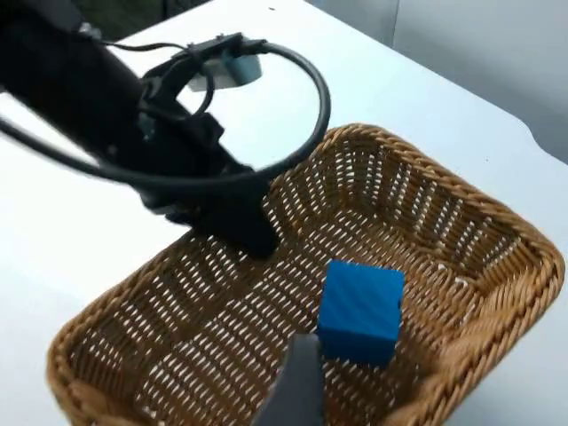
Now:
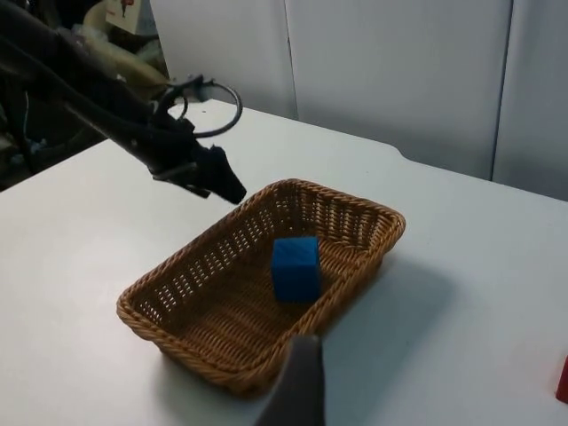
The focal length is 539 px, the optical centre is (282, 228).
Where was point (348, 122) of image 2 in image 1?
[462, 64]
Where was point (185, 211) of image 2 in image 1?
hidden
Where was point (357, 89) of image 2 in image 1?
[490, 26]
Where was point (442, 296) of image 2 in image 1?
out of view
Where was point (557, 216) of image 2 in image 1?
out of view
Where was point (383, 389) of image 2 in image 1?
out of view
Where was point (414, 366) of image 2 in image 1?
out of view
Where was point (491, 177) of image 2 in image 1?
out of view
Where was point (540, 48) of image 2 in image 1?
out of view
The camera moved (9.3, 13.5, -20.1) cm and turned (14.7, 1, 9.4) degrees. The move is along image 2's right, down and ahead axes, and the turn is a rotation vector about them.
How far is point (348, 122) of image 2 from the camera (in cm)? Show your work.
In image 1: (462, 64)
Lens distortion: small
Without the rotation = (462, 64) rotated by (-14.7, -1, -9.4) degrees = (427, 182)
Shift in x = 427 - 348 = 79 px
Pixels from centre = 427 - 282 = 145 px
Depth = (focal length * move right - pixels from centre * move ahead) / shift = (539 * 9.3 - 145 * (-20.1)) / 79 = (5012.7 - (-2914.5)) / 79 = 7927.2 / 79 = 100.3 cm
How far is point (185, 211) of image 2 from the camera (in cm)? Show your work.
In image 1: hidden, so can't triangulate
Estimated depth ≈ 80.3 cm
